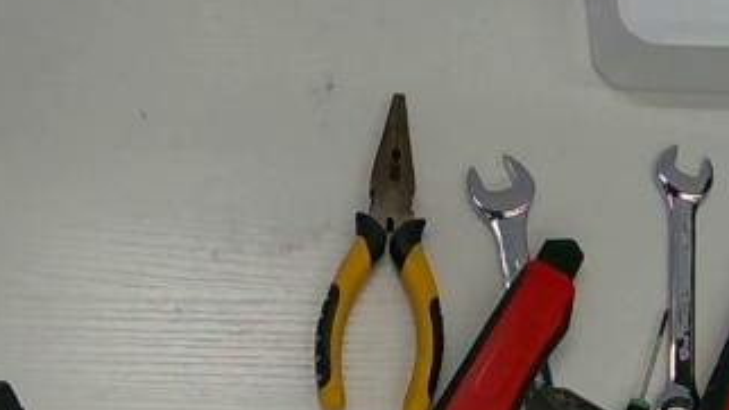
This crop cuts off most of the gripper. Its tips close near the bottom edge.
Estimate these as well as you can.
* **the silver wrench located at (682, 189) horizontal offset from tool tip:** right: 7 inches
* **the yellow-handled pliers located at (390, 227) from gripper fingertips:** 11 inches
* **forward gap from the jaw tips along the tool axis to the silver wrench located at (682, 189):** 9 inches
